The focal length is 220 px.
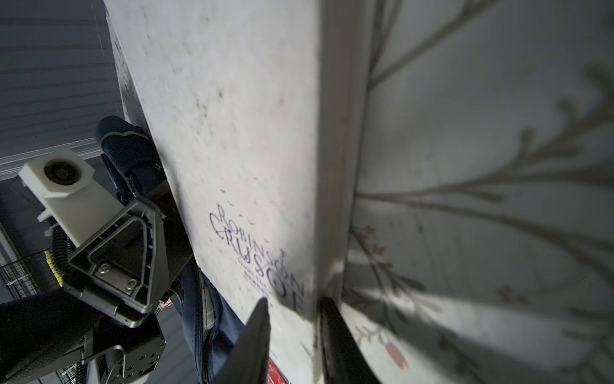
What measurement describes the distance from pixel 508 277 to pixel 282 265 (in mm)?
69

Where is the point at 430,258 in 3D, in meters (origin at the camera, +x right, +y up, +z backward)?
(0.035, -0.017, -0.056)

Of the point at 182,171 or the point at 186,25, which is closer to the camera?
the point at 186,25

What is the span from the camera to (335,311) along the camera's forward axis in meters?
0.081

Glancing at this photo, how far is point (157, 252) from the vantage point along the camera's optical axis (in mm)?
151

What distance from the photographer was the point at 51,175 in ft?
0.574

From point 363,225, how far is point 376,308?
34 mm

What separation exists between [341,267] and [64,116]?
2.445 ft

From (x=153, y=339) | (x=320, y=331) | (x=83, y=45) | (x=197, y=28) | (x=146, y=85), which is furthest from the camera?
(x=83, y=45)

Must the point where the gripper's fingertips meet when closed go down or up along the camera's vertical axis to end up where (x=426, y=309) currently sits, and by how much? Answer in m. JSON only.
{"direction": "up", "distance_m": 0.017}

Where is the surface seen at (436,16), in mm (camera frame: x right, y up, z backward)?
(25, 28, -38)

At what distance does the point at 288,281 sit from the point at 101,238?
149mm

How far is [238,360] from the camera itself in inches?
2.44

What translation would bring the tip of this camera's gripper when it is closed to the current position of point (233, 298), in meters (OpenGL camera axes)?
(-0.049, -0.032, -0.078)

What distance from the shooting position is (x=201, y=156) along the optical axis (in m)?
0.103

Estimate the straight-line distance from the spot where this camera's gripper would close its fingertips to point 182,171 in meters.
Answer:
0.110

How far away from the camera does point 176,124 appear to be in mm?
112

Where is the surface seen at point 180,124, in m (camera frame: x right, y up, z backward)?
(-0.057, 0.029, -0.107)

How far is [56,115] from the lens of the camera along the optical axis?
1.642 ft

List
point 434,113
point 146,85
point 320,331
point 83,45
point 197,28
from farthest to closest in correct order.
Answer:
point 83,45 → point 146,85 → point 320,331 → point 197,28 → point 434,113

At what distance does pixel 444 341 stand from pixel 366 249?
31 mm

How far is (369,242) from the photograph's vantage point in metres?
0.070

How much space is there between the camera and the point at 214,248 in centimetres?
16.1

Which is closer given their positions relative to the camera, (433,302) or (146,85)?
(433,302)

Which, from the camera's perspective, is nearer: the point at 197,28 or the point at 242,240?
the point at 197,28

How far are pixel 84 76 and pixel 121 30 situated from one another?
1.479 feet

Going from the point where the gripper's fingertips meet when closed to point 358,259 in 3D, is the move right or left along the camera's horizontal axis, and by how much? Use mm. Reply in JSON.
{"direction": "right", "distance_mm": 23}
